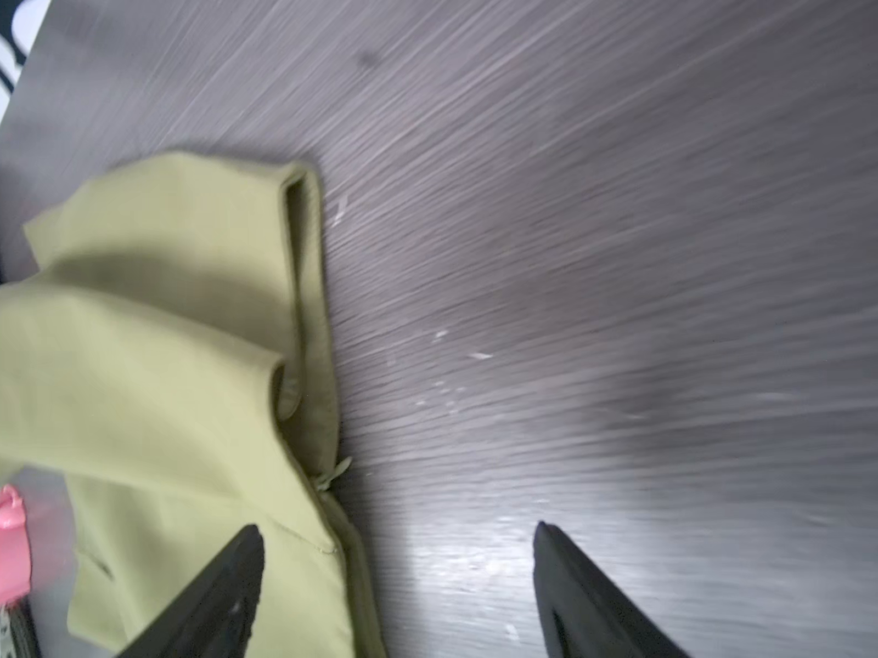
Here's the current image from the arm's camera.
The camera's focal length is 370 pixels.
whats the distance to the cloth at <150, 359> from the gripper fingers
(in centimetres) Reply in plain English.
The distance separating the cloth at <150, 359> from the fingertips is 16.0 centimeters.
